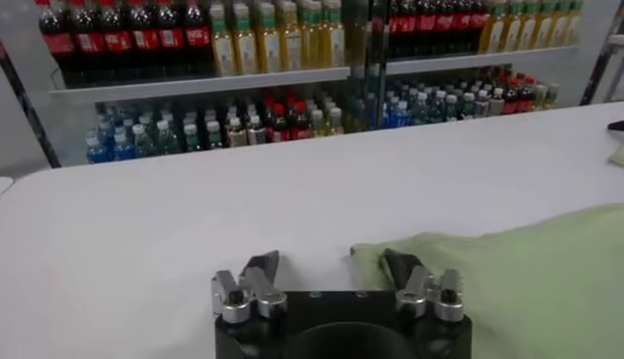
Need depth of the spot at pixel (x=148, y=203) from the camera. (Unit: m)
0.300 metres
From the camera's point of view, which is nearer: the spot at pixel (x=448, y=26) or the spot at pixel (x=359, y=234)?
The spot at pixel (x=359, y=234)
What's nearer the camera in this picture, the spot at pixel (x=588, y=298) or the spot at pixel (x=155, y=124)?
The spot at pixel (x=588, y=298)
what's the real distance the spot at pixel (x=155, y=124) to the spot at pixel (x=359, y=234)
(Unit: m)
1.012 metres
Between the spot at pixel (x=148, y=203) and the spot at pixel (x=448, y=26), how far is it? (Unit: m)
1.183 metres
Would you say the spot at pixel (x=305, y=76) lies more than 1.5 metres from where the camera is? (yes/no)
No
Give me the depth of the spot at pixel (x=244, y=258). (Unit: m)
0.241 metres
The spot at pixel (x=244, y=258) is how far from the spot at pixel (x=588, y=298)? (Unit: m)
0.236 metres
